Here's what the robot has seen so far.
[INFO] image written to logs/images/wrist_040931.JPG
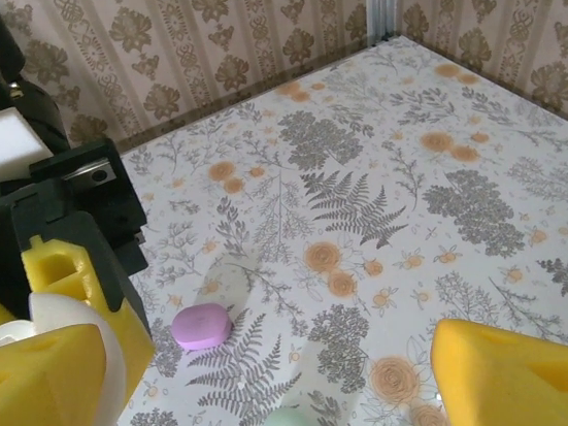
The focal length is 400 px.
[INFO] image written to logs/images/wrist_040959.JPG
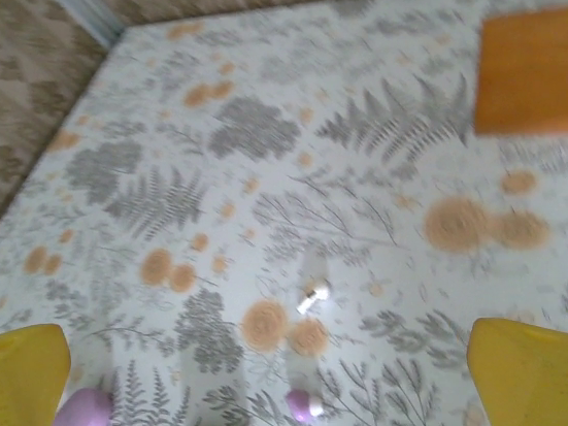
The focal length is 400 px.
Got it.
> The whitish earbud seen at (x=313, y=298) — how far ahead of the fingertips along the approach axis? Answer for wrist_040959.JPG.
184 mm
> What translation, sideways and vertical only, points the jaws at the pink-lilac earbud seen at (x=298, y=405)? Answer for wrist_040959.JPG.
right: 24 mm / down: 187 mm
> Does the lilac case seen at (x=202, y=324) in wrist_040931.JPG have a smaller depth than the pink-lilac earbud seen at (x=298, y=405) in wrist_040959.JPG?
no
